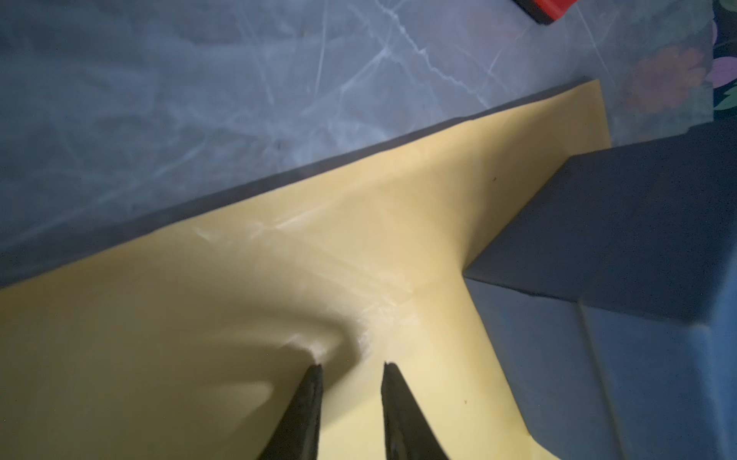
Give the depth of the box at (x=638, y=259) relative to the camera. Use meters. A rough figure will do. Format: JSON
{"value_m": 0.09}
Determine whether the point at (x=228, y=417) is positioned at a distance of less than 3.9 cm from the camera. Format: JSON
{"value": false}
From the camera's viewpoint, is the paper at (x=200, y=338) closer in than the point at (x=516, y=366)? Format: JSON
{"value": true}
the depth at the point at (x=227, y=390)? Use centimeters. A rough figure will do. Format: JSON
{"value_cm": 8}
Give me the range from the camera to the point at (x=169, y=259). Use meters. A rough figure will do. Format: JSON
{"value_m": 0.08}
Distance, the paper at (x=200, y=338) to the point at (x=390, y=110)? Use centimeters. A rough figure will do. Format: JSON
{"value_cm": 10}
